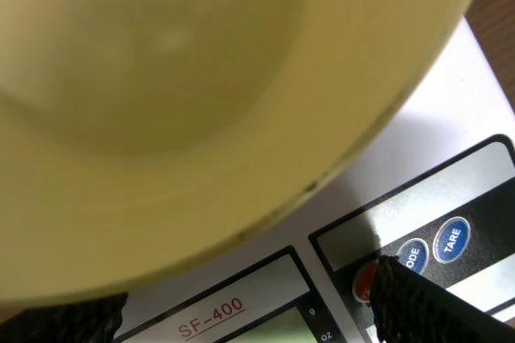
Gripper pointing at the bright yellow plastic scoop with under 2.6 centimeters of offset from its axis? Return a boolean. False
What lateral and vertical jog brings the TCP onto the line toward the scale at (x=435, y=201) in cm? Right 5.9 centimeters, up 2.2 centimeters
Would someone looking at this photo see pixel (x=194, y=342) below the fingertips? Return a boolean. True
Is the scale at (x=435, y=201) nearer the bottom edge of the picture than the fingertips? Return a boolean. False
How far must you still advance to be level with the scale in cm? 1.2 centimeters
